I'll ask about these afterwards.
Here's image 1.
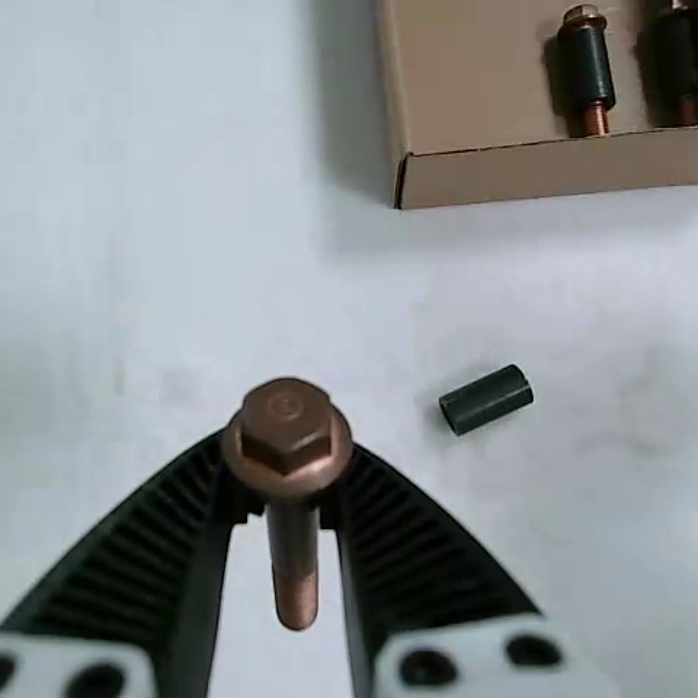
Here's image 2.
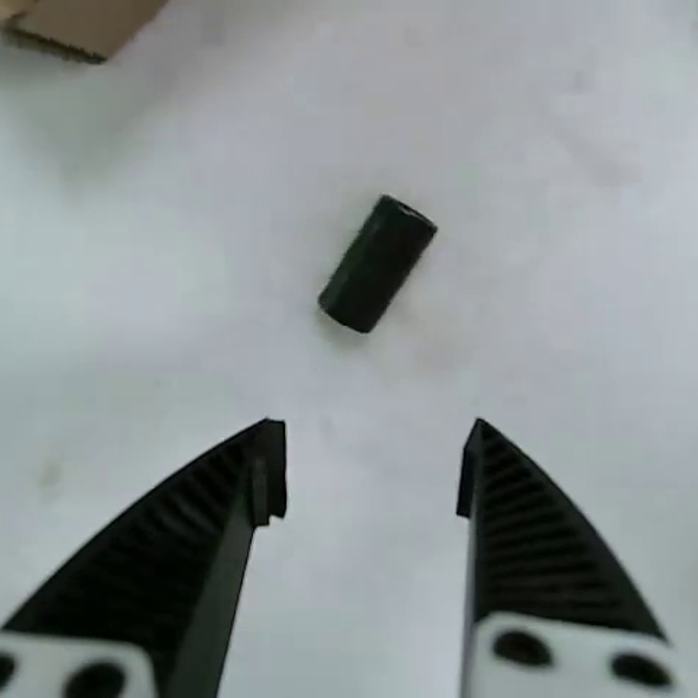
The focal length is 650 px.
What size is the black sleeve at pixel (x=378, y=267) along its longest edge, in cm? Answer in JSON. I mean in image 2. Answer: {"answer_cm": 3.6}
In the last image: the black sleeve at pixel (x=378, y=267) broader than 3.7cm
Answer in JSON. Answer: {"answer": false}
